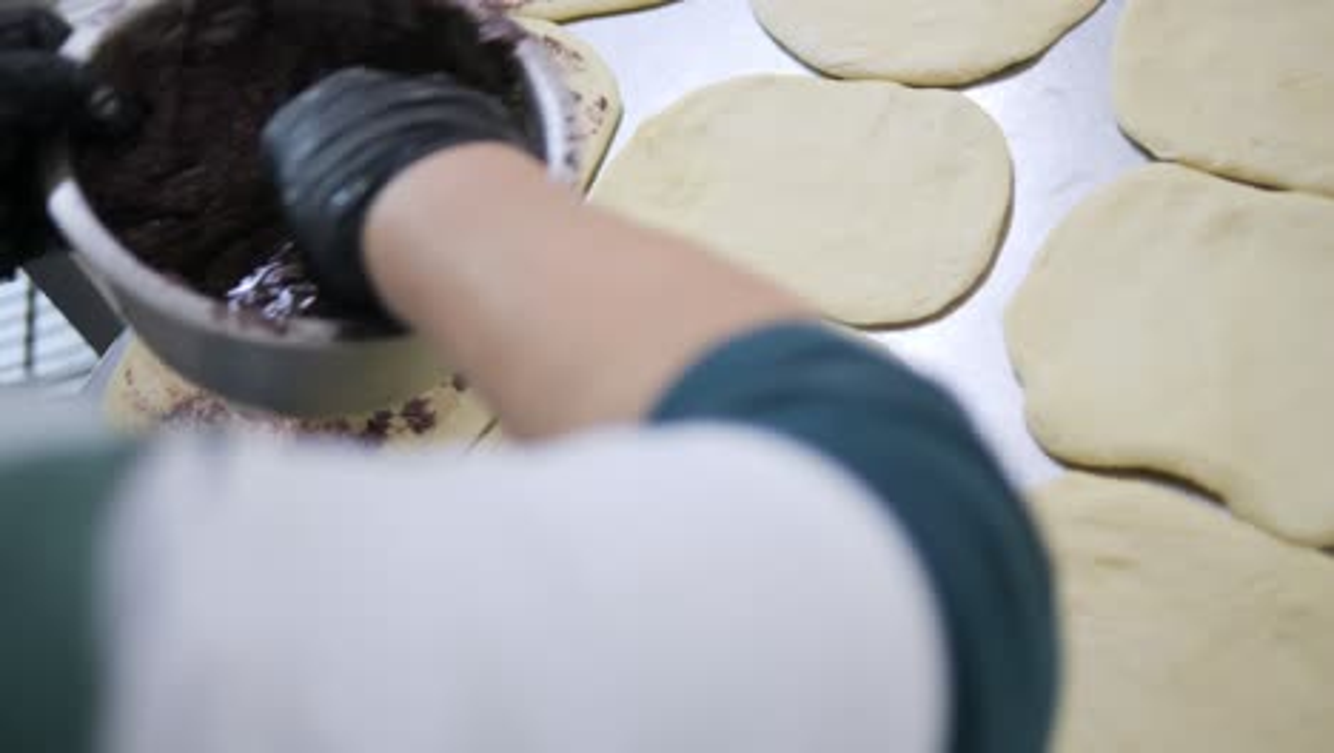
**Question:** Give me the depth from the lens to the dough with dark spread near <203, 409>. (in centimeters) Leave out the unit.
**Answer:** 102.7

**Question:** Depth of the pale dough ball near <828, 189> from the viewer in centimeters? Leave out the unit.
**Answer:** 110.1

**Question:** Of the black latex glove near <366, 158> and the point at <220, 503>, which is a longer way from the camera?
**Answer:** black latex glove near <366, 158>

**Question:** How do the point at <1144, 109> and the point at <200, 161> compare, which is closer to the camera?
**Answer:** point at <200, 161>

